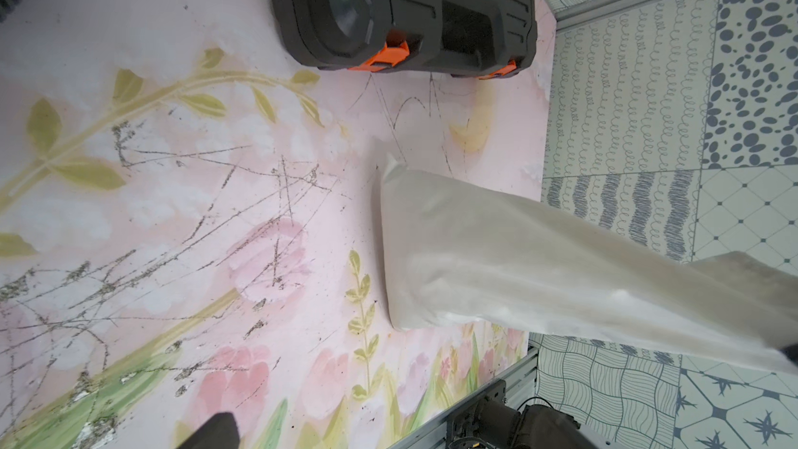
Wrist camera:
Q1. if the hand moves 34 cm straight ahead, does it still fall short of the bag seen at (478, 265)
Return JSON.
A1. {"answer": false}

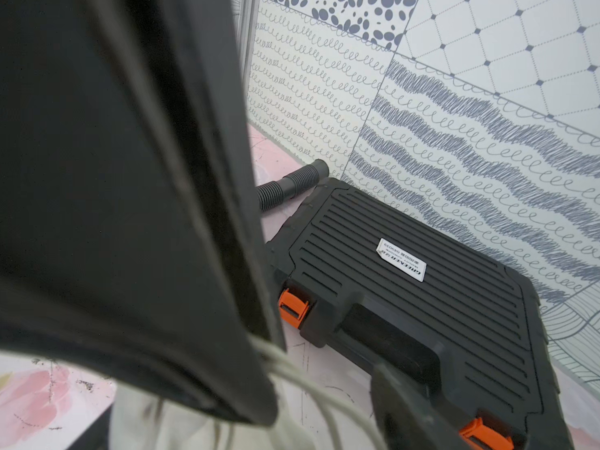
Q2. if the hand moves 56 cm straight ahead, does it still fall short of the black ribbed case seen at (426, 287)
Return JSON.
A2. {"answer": false}

